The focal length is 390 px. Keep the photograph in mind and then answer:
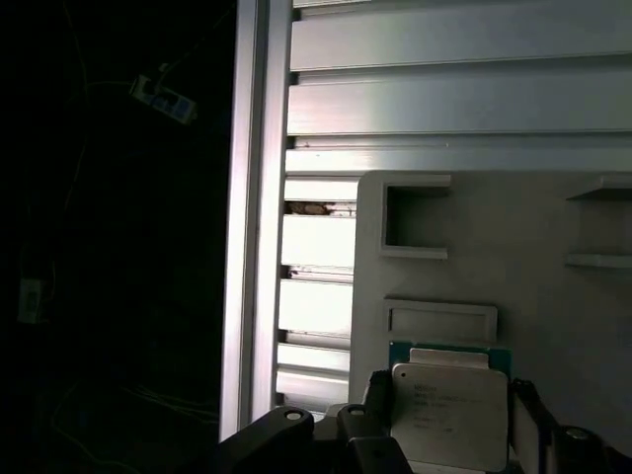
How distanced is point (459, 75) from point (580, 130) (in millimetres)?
69

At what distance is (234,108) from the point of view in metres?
0.247

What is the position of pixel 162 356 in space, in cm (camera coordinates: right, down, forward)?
(-46.2, 34.3, 118.7)

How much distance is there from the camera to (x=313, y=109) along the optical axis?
0.238 meters

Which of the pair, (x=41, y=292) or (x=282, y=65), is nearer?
(x=282, y=65)

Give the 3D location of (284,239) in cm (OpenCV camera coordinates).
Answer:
(-1.8, -0.3, 24.3)

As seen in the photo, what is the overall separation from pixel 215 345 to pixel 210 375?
9.5 centimetres

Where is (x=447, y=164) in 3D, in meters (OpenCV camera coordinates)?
(0.075, -0.045, 0.219)

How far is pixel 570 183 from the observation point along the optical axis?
199 millimetres

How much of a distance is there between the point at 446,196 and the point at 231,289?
14.1 centimetres

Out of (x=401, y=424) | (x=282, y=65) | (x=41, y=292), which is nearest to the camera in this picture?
(x=401, y=424)

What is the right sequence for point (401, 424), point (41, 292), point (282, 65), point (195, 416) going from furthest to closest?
point (41, 292), point (195, 416), point (282, 65), point (401, 424)

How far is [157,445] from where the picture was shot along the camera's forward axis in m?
1.200

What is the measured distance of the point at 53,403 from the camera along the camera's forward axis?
128.9 centimetres

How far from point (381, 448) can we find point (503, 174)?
16.4 centimetres

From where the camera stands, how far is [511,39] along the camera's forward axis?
8.30 inches

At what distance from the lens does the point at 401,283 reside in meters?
0.219

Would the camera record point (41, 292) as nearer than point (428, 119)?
No

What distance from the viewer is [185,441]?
3.866ft

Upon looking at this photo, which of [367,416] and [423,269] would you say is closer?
[367,416]

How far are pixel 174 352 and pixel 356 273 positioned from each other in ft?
3.595

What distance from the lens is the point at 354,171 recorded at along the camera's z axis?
0.233 metres

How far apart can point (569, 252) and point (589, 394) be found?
73mm
